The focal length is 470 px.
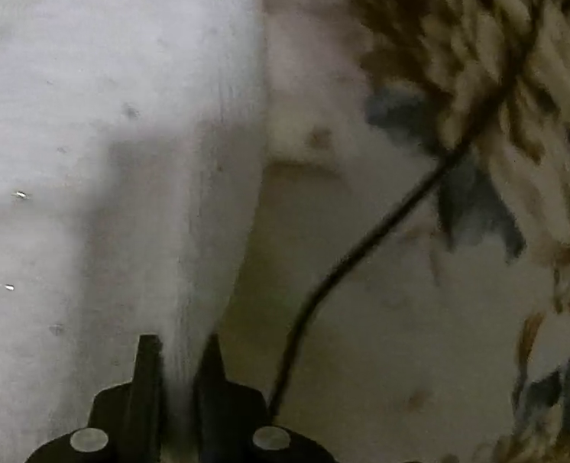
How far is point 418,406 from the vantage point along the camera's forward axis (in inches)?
5.85

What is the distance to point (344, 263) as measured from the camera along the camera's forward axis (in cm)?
15.4

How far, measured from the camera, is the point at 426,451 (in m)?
0.15

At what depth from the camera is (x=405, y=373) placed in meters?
0.15

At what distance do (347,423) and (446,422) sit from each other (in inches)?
1.58

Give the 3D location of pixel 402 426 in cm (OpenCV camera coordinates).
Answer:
(4.2, 6.4, 14.6)

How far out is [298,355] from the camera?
14.2 centimetres

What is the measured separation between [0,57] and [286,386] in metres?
0.14

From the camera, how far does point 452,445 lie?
151 millimetres

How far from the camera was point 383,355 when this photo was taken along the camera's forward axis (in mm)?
149

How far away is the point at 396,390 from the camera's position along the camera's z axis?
0.15 m

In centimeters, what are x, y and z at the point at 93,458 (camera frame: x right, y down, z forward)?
(-2.9, 3.7, 6.5)
